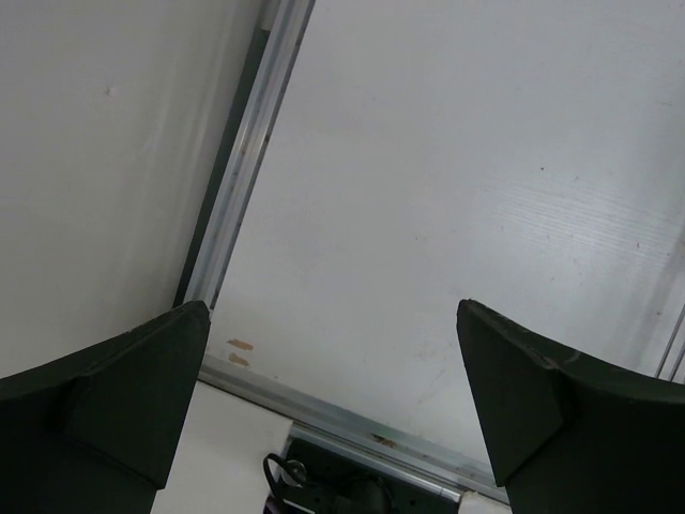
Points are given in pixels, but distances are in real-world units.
The direct distance between the spot at pixel (338, 211) and the spot at pixel (56, 33) works out to 0.29 meters.
The z-distance from the camera to the spot at pixel (36, 38) is 0.28 meters.
From the camera's viewpoint, the farther of the spot at pixel (507, 119) and the spot at pixel (56, 33) is the spot at pixel (507, 119).
The spot at pixel (338, 211) lies at roughly 0.48 meters from the camera.
Judging by eye, the spot at pixel (493, 208) is 0.45 meters from the camera.
The range from the camera to the spot at pixel (302, 40) is 0.48 meters.
